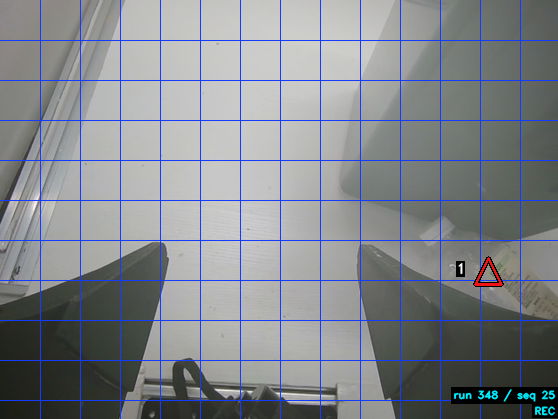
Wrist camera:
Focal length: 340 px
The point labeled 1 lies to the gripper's right.
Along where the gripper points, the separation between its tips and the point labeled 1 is 0.11 m.
